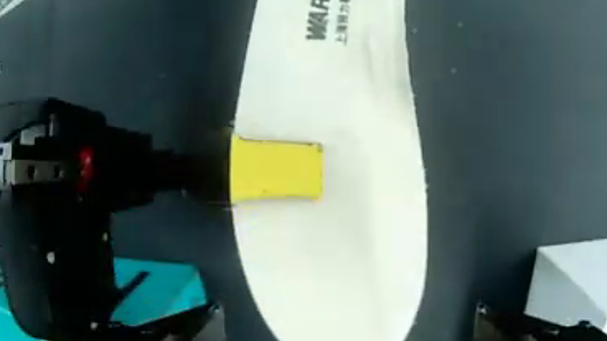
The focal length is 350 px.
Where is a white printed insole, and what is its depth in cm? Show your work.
Position in the image: (332, 262)
Edges: (236, 132), (418, 132)
Apparent size = 418 - 236 = 182 px
Actual size ≈ 7.5 cm
Depth = focal length × actual size / apparent size = 350 × 7.5 / 182 = 14.4 cm
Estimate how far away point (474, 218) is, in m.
0.345
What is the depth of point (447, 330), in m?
0.382
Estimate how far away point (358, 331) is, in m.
0.148
